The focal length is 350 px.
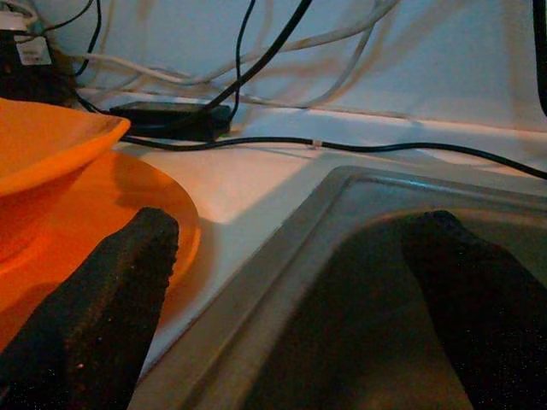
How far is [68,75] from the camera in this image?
0.471 m

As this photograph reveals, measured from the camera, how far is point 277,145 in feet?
1.190

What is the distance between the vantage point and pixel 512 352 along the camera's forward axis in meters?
0.064

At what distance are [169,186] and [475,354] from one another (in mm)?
184

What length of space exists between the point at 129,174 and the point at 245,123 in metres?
0.195

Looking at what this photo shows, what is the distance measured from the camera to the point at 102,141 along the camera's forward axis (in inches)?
5.86

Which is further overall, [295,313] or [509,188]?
[509,188]

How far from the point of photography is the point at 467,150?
31.1 cm

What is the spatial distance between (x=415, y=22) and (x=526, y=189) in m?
0.166

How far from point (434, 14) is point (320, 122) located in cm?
13.6

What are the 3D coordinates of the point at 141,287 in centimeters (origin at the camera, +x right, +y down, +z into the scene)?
(-2.9, 1.9, 7.4)

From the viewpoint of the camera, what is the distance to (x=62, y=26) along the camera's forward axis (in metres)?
0.460

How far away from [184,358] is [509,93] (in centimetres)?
32.1

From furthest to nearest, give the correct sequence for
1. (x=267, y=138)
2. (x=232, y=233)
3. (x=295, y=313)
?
(x=267, y=138)
(x=232, y=233)
(x=295, y=313)

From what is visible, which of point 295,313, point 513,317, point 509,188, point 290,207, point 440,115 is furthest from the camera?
point 440,115

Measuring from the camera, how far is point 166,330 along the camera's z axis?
0.447 ft

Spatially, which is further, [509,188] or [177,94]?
[177,94]

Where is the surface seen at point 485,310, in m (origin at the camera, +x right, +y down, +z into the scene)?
(0.044, 0.023, 0.071)

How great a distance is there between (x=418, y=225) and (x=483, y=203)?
0.190m

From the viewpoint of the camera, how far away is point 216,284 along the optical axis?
0.541 feet

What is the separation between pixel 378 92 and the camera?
1.102ft

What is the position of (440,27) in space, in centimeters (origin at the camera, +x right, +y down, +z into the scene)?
(13.9, -14.4, 28.9)

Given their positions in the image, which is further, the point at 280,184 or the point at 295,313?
the point at 280,184
